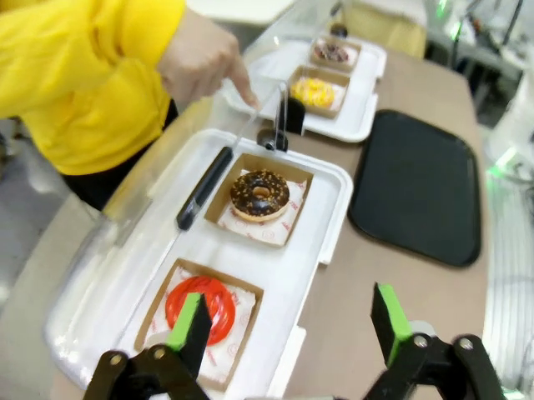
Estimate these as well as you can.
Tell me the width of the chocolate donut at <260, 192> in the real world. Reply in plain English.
Edge to edge, the chocolate donut at <260, 192> spans 91 mm.

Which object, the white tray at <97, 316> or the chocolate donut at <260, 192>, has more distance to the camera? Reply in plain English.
Looking at the white tray at <97, 316> and the chocolate donut at <260, 192>, the one further back is the chocolate donut.

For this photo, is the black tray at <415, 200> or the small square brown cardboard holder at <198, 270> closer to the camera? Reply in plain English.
Of the black tray at <415, 200> and the small square brown cardboard holder at <198, 270>, the one in front from the camera's view is the small square brown cardboard holder.

